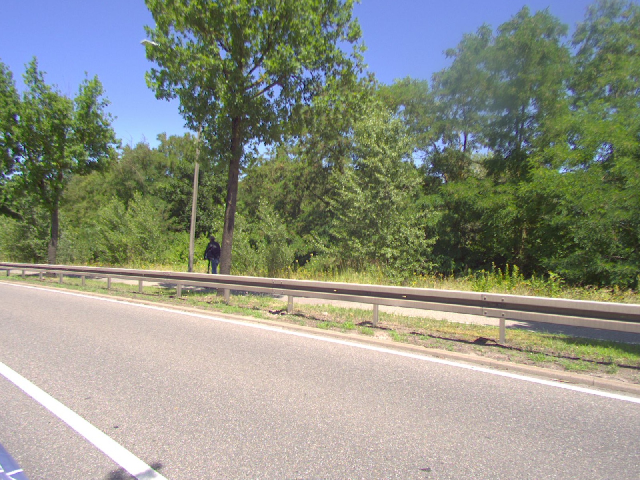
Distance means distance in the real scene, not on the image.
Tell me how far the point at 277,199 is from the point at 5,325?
21.8m

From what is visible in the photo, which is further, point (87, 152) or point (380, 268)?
point (87, 152)

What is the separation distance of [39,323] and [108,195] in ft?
106

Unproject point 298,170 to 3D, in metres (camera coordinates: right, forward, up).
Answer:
(-1.48, 26.94, 4.59)

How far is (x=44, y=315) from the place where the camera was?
838cm

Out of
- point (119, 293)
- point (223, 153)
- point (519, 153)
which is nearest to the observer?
point (223, 153)

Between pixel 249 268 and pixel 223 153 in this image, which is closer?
pixel 223 153

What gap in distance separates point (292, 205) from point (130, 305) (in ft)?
64.0

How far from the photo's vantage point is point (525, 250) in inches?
756

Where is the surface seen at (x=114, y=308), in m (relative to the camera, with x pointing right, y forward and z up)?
(-4.86, 9.19, -1.57)

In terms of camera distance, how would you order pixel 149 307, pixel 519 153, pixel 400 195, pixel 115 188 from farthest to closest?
pixel 115 188 > pixel 519 153 > pixel 400 195 > pixel 149 307

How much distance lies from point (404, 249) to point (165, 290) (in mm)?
9452

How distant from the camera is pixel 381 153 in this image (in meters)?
15.5

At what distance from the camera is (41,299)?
35.9 ft

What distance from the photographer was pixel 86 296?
11.8 metres

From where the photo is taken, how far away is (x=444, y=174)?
20869 mm

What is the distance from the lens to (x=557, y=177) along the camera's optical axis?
1381cm

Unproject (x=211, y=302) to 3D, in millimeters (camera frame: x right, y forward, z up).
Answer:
(-2663, 9616, -1488)

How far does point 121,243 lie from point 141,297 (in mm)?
20158

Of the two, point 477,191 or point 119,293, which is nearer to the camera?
point 119,293

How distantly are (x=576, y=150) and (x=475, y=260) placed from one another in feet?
23.1

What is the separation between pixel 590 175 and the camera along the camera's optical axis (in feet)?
39.6

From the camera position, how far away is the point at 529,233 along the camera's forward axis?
1970 cm
